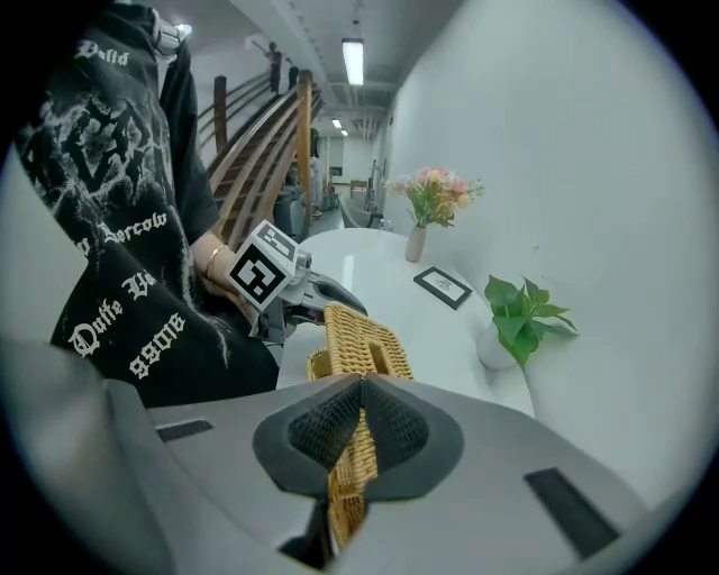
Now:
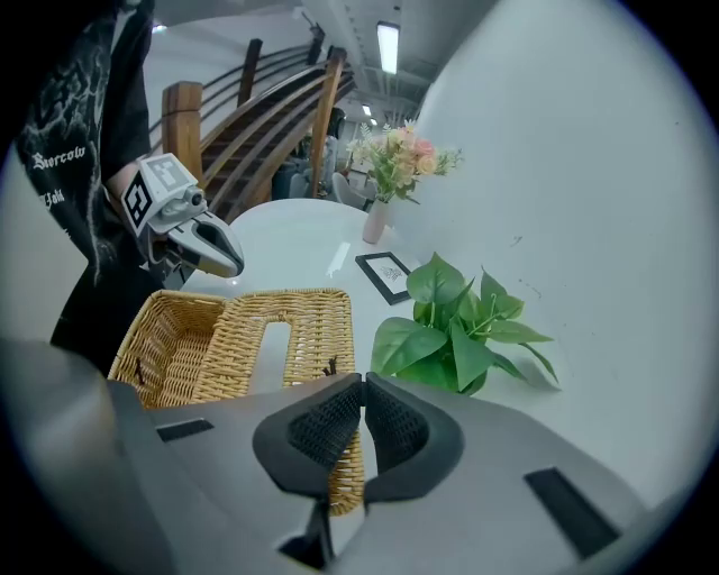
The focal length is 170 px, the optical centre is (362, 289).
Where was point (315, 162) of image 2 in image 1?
[306, 186]
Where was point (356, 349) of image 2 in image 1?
[450, 348]
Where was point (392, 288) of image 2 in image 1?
[451, 296]
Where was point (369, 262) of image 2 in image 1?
[425, 279]
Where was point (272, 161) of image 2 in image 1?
[269, 193]
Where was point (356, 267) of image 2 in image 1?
[416, 285]
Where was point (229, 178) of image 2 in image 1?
[239, 216]
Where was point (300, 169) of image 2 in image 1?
[296, 195]
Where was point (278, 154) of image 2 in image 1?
[273, 185]
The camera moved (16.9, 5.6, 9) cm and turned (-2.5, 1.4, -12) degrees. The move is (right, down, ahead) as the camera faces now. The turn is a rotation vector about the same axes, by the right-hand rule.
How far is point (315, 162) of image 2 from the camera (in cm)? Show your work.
Same point in image 1: (306, 186)
Lens distortion: too large to triangulate
Estimated depth ~ 252.9 cm
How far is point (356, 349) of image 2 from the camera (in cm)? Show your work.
Same point in image 1: (450, 348)
Lens distortion: too large to triangulate
Estimated depth ~ 27.2 cm
